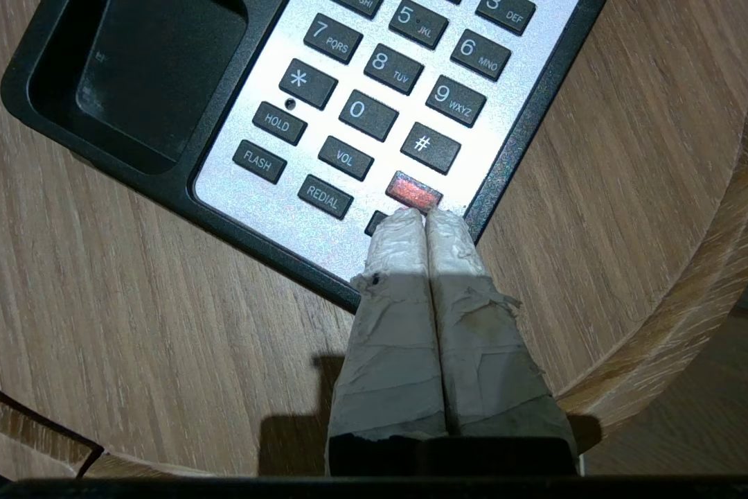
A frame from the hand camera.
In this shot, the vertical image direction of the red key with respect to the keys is down.
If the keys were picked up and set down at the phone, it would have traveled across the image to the left.
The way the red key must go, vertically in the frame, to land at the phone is up.
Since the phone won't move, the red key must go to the left in the image to meet it.
